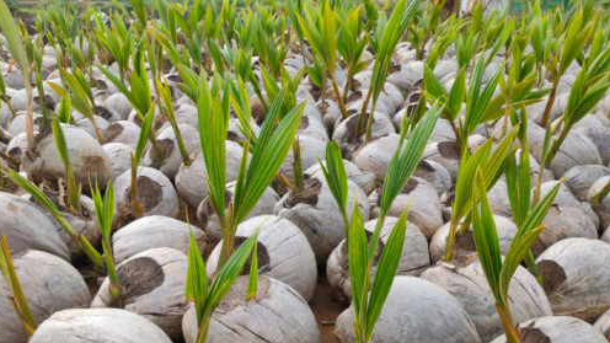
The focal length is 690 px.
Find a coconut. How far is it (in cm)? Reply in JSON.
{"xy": [415, 321], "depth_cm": 101.5}
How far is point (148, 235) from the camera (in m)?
1.276
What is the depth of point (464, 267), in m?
1.139
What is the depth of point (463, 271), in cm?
112.5
